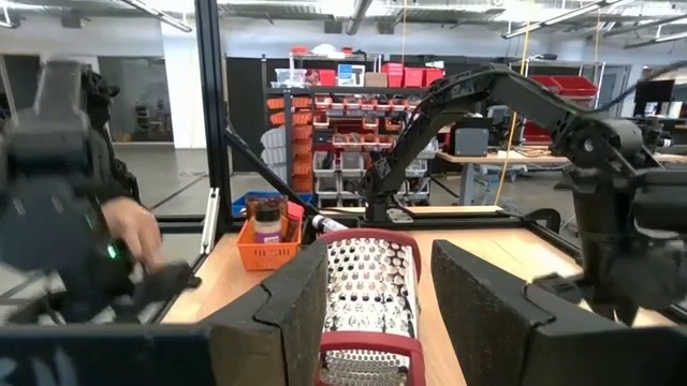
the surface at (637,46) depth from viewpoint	4.836 m.
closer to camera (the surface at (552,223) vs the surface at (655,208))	The surface at (655,208).
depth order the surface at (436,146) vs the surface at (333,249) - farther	The surface at (436,146).
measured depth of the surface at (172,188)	4.013 m.
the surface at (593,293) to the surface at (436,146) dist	2.181 m.
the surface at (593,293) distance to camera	0.415 m.
